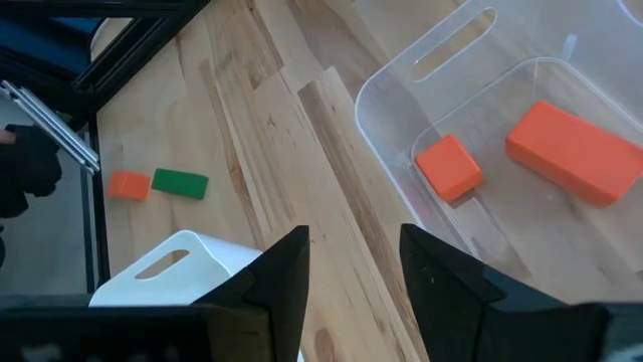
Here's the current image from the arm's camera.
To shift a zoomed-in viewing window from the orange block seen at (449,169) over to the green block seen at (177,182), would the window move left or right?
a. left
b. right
a
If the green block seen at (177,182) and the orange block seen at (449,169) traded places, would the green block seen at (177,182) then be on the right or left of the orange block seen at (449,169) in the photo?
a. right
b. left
a
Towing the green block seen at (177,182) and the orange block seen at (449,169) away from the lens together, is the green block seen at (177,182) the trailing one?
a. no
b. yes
a
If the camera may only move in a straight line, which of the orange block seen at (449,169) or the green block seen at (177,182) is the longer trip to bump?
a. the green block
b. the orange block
a
